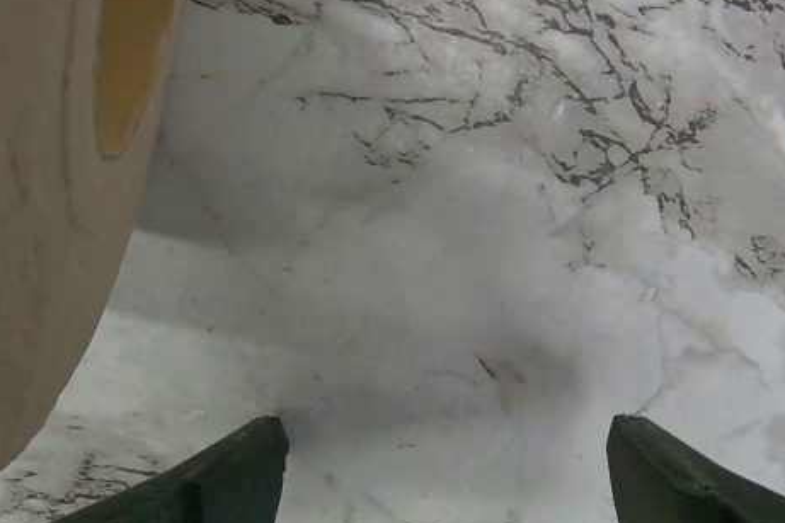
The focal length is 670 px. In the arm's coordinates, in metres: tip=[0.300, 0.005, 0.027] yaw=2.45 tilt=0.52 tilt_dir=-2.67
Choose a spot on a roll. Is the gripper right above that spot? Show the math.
Roll: at (51, 26)
Where the gripper would land: (434, 399)
Gap right in the image ~ -0.042 m
Gap up in the image ~ 0.078 m
Image right, in the arm's axes = (cos(yaw), sin(yaw)) = (cos(2.45), sin(2.45)) = (-0.770, 0.638)
Image up, in the arm's axes = (-sin(yaw), cos(yaw)) = (-0.638, -0.770)
Move = gap right * image right + gap up * image up = -0.042 * (-0.770, 0.638) + 0.078 * (-0.638, -0.770) = (-0.017, -0.087) m
Goal = tip + move = (0.300, 0.005) + (-0.017, -0.087) = (0.283, -0.082) m
Length of the move = sqrt((-0.017)**2 + (-0.087)**2) = 0.089 m
Lined up (within 0.02 m)? 0.089 >= 0.02, so no
